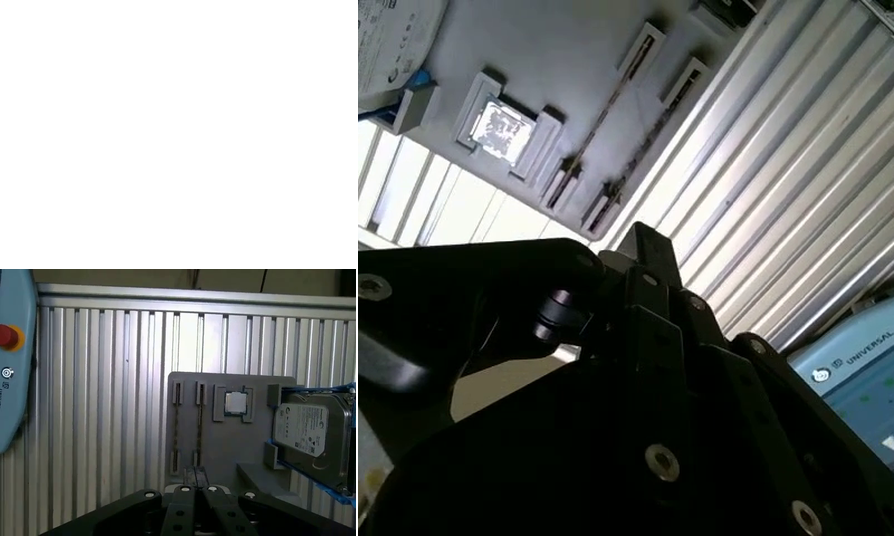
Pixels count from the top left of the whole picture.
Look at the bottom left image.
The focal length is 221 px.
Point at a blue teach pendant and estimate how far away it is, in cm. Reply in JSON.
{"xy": [12, 363], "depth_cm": 30.9}
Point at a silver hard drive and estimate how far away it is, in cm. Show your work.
Position in the image: (311, 430)
Edges: (314, 392), (314, 479)
Size in the image = 479 − 392 = 87 px
Real size ≈ 10.0 cm
Depth = focal length × real size ÷ size in the image = 221 × 10.0 ÷ 87 = 25.4 cm
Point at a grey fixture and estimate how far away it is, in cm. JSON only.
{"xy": [222, 435], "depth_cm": 35.2}
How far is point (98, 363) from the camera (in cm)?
34.9
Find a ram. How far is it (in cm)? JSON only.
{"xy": [175, 428], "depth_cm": 34.9}
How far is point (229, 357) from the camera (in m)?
0.352
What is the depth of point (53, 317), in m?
0.346
